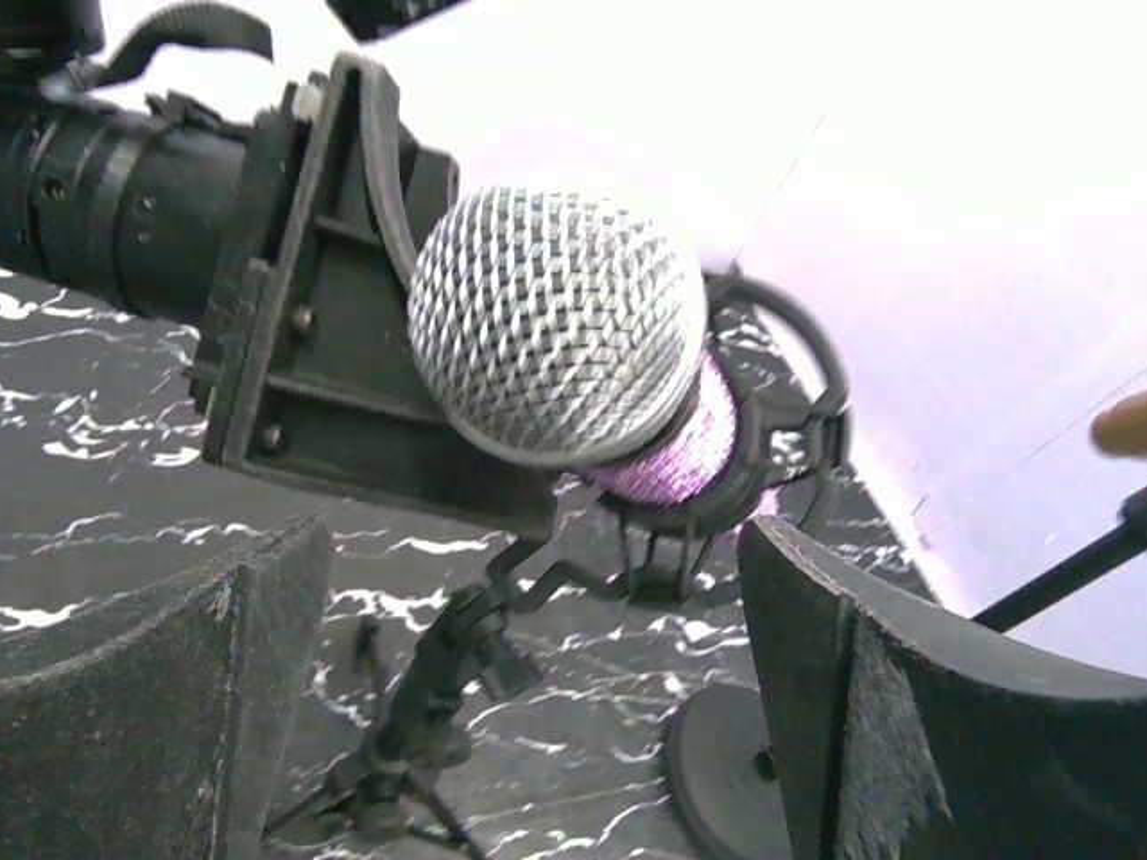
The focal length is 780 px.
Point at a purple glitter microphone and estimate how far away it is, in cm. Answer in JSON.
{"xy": [558, 300], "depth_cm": 12.7}
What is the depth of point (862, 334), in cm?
75.1
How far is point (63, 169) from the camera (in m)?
0.201
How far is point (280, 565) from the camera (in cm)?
12.2
